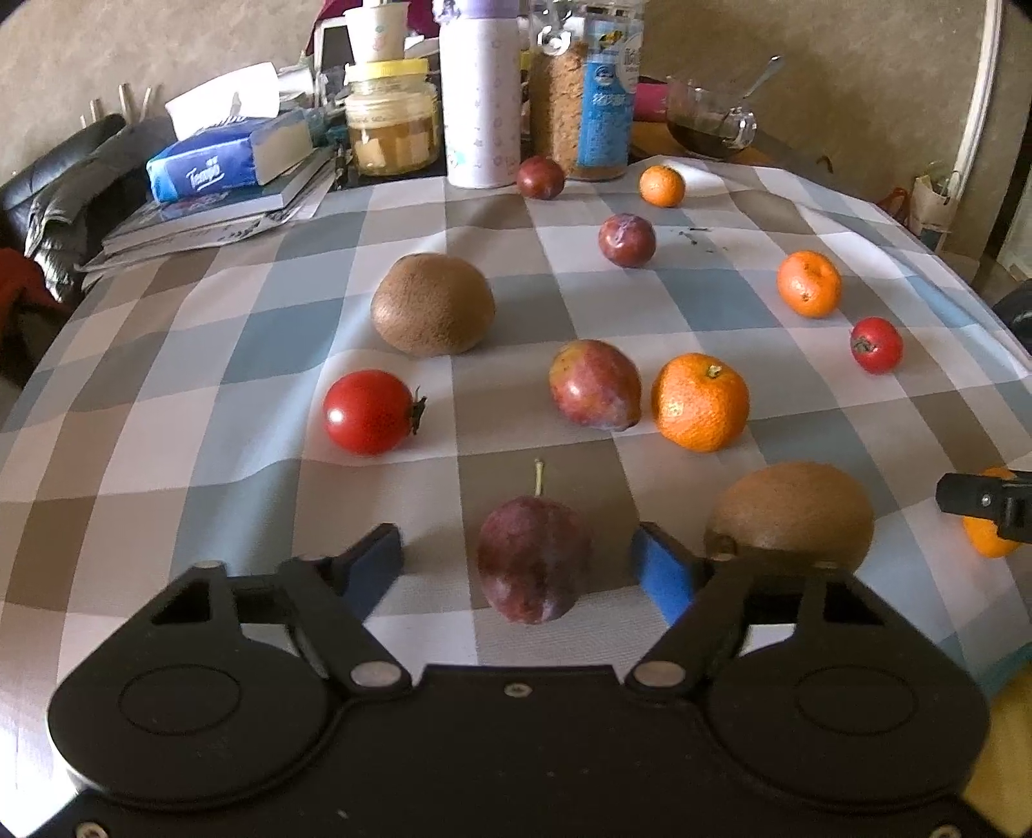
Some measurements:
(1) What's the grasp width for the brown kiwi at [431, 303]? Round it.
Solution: 0.06 meters
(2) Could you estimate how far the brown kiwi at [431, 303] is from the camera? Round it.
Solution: 0.20 meters
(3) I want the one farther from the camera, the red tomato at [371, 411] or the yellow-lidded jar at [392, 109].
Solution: The yellow-lidded jar
